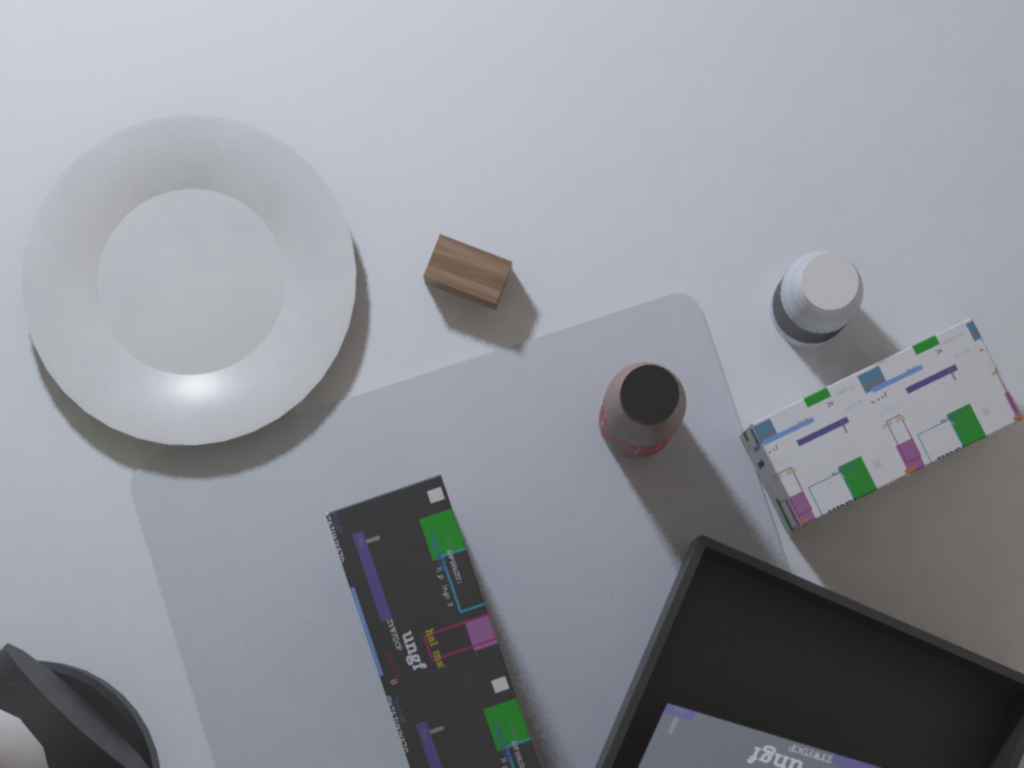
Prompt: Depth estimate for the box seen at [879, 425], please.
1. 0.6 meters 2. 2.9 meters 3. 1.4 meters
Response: 3

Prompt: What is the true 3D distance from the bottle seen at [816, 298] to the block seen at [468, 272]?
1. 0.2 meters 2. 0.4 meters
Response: 1

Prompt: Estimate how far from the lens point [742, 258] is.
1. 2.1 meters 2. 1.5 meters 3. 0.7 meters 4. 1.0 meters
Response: 2

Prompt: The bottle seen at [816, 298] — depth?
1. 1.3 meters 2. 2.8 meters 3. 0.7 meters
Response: 1

